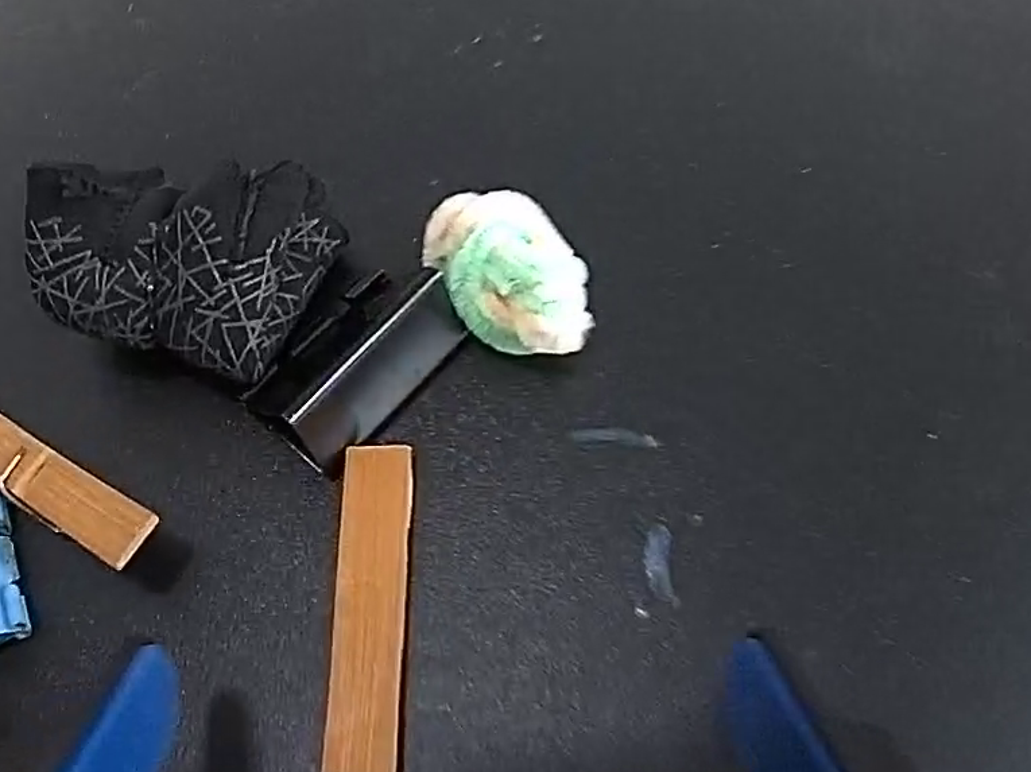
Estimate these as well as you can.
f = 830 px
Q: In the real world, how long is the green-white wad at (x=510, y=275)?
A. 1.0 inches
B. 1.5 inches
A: B
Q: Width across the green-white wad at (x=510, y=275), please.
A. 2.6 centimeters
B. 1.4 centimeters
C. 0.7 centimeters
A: A
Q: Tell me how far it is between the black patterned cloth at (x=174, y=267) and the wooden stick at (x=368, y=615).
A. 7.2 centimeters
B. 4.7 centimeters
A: A
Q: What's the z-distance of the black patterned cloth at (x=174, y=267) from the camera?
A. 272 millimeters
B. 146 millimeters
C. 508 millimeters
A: B
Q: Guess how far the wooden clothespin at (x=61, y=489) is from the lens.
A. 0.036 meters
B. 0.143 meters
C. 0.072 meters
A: B
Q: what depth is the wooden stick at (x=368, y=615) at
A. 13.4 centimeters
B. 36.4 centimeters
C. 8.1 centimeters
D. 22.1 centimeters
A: A
